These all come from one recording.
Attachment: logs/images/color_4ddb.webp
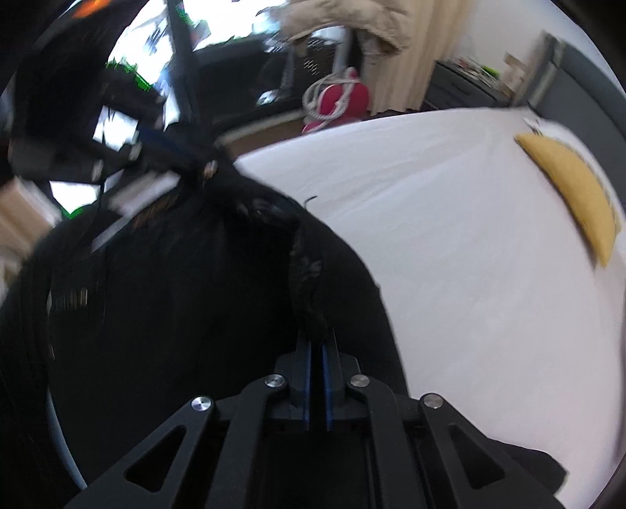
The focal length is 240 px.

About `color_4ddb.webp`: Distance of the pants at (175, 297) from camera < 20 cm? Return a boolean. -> true
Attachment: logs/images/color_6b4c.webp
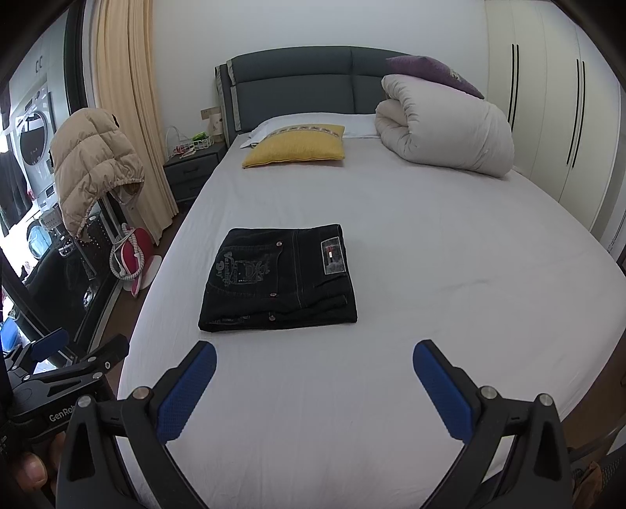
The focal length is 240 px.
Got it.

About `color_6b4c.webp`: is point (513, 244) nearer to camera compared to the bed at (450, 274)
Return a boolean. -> false
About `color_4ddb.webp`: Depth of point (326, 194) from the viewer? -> Point (326, 194) is at a depth of 24.8 cm.
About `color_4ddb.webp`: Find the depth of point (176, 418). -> Point (176, 418) is at a depth of 5.1 cm.
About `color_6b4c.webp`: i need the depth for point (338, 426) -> The depth of point (338, 426) is 24.0 cm.
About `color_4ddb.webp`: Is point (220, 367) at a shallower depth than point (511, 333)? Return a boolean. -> true
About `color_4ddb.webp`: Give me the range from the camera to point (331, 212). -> The depth at point (331, 212) is 23.9 cm.
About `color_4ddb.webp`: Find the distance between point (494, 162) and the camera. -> The depth at point (494, 162) is 32.2 cm.
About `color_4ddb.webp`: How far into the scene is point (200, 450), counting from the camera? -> The depth at point (200, 450) is 4.3 cm.
